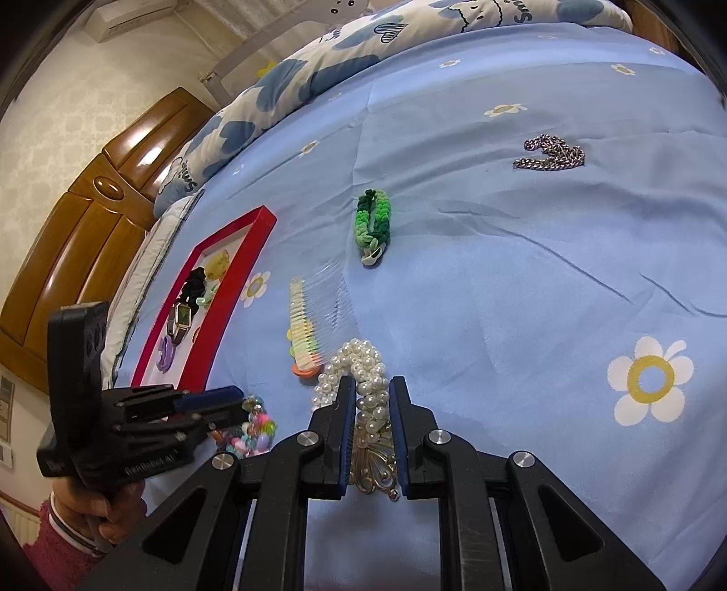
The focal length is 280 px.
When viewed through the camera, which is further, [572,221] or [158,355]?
[158,355]

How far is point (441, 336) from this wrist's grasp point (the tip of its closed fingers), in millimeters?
47

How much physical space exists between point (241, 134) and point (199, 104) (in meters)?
1.031

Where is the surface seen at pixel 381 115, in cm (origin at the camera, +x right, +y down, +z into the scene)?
(1.8, -29.3, 34.4)

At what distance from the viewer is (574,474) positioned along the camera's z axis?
2.94 inches

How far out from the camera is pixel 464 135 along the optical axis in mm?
228

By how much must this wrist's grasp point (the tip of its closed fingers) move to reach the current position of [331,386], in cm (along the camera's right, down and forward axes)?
(-2.0, 0.1, 0.7)

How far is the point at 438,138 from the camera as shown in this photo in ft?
0.802

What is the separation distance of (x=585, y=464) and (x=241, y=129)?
1.046 m

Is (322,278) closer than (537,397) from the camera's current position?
No

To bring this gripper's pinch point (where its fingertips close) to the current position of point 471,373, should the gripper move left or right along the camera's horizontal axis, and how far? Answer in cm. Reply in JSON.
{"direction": "right", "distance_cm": 4.8}

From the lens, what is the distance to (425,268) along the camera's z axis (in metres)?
0.175

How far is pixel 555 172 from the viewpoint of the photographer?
0.158 metres

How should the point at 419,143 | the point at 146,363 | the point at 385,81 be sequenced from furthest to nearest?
the point at 385,81 > the point at 146,363 > the point at 419,143

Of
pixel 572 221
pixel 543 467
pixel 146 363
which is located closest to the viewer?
pixel 543 467

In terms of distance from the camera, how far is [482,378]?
123mm

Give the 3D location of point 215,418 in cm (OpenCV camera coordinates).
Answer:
(-10.6, 7.3, 16.1)

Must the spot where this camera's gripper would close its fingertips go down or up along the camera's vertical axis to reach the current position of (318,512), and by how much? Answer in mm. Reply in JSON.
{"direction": "down", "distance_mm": 71}

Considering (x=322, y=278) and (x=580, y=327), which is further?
(x=322, y=278)

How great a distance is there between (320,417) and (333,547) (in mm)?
88

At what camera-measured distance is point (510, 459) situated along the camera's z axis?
6.4 cm

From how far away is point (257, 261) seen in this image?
0.304 meters

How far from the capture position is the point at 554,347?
11.0 centimetres

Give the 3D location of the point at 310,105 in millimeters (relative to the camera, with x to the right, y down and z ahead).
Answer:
(-173, -607, 645)

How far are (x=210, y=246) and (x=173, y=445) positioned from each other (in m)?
0.390

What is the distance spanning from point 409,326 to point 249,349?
14.6 cm

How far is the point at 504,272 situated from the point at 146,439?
231mm
